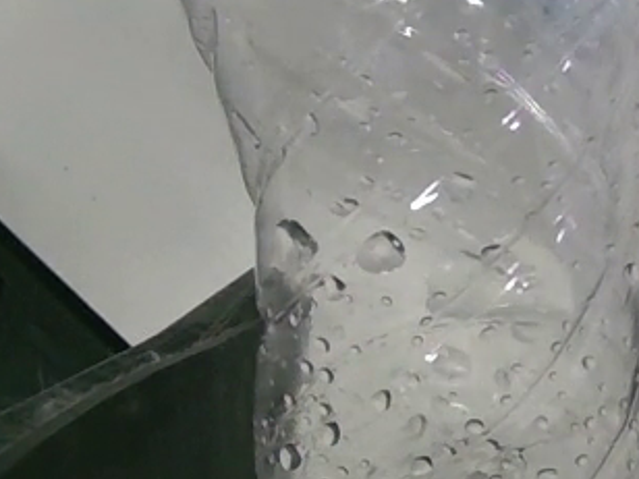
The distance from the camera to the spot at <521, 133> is 9.4cm.
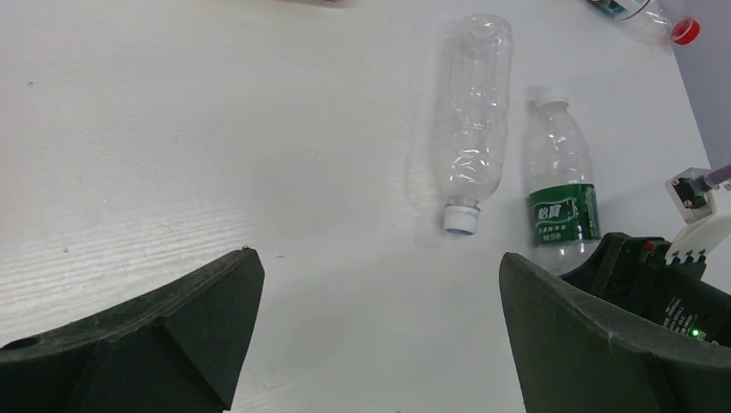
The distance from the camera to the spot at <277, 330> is 37.1cm.
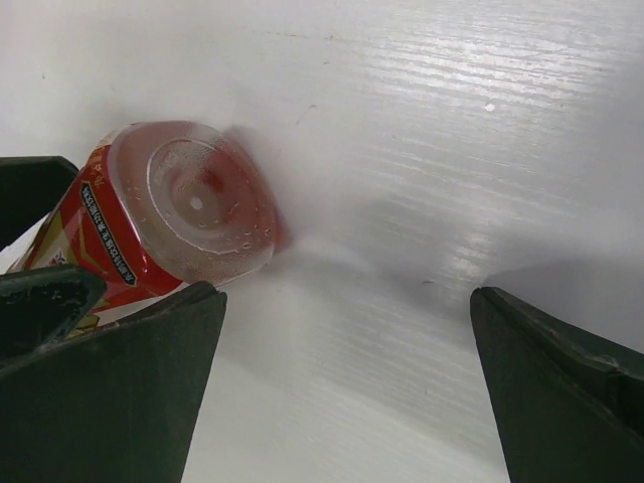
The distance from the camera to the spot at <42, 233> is 17.5cm.
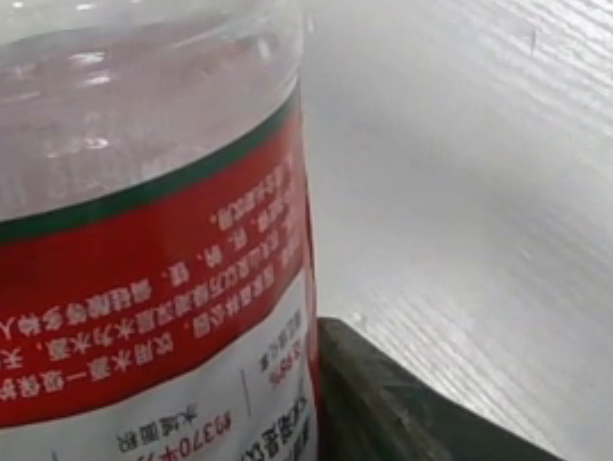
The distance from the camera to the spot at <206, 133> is 8.5cm.
